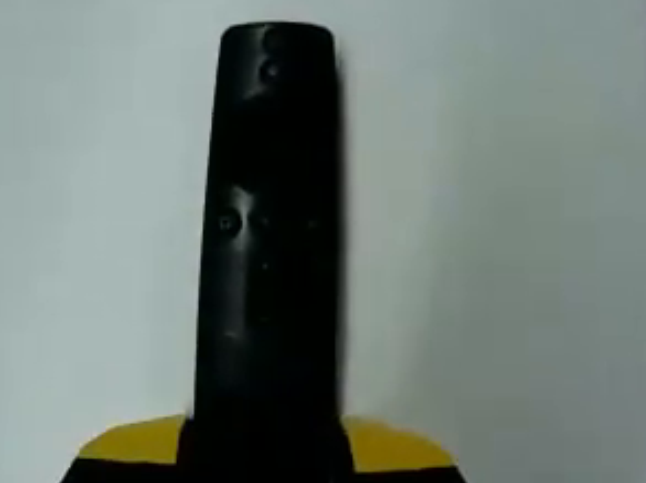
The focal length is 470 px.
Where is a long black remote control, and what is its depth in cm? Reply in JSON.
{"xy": [263, 426], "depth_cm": 10.5}
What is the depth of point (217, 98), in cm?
13.6
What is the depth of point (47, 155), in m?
0.154
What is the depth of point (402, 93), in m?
0.155
